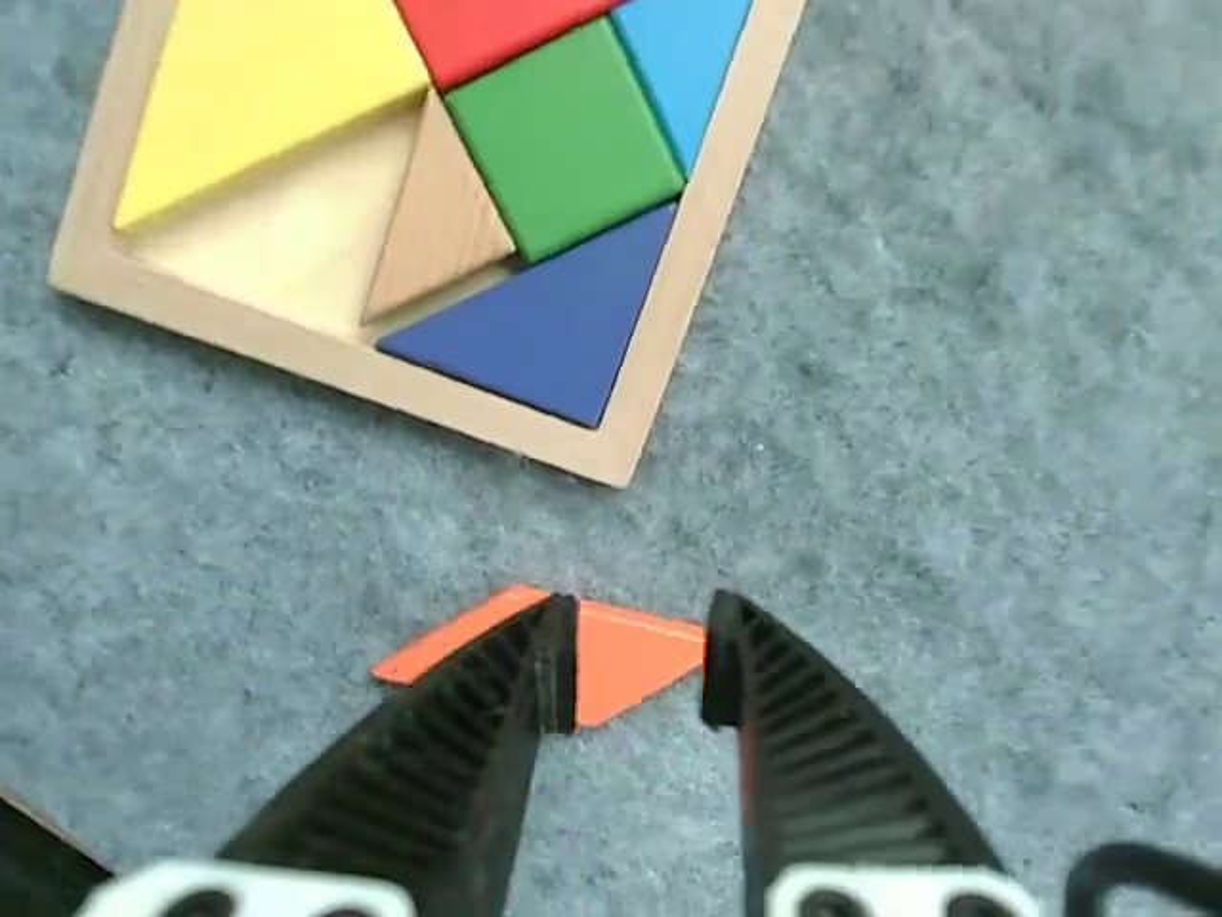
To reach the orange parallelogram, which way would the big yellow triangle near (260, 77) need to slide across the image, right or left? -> right
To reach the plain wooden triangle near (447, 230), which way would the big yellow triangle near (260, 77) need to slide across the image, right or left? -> right
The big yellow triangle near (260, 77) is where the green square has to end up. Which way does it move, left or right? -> left
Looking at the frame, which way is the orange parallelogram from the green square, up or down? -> down
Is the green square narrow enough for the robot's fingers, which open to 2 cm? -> No
